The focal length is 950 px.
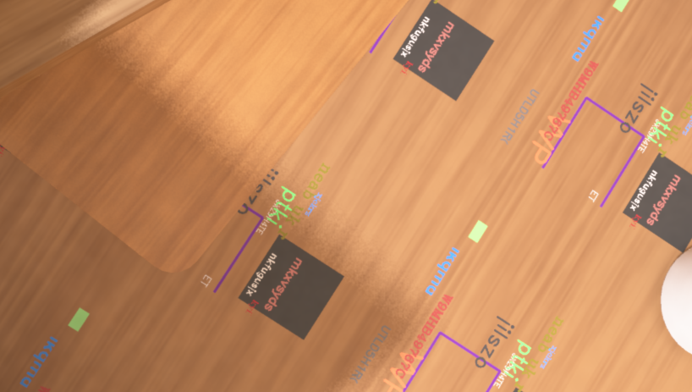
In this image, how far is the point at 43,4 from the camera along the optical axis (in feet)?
1.572

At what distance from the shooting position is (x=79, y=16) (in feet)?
1.578

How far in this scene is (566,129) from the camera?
52.5 cm

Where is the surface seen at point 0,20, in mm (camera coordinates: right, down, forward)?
(-174, -88, 477)

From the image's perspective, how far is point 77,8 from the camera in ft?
1.578

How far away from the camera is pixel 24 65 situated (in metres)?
0.477

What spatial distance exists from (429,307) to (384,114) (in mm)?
107

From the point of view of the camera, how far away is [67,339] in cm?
49.1

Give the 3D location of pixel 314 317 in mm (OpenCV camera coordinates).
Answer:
(-17, 65, 506)

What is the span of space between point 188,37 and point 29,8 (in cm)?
8.1

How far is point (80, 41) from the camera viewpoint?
0.481 meters

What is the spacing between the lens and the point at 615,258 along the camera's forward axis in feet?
1.724

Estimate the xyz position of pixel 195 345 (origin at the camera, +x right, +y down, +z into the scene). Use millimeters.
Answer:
(-79, 79, 498)

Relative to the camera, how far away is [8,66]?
1.562ft

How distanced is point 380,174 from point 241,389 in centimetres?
13.6

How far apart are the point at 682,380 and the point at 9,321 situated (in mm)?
365

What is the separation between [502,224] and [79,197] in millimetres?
226
